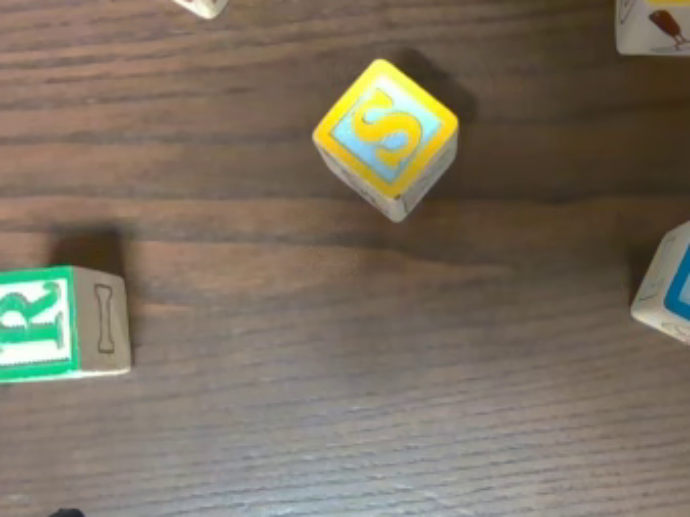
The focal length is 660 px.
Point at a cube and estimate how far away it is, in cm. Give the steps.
Location: (50, 309)
Opposite edges: (47, 267), (56, 380)
Size in pixels = √((56 − 47)² + (380 − 267)²) = 113 px
Real size ≈ 3.1 cm
Distance from the camera = focal length × real size ÷ size in pixels = 660 × 3.1 ÷ 113 = 18.1 cm
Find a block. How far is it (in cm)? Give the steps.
Location: (386, 133)
Opposite edges: (351, 185), (428, 92)
Size in pixels = √((428 − 351)² + (185 − 92)²) = 121 px
Real size ≈ 3.3 cm
Distance from the camera = focal length × real size ÷ size in pixels = 660 × 3.3 ÷ 121 = 18.0 cm
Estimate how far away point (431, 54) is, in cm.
21.4
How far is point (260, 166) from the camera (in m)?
0.212
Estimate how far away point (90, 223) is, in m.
0.212
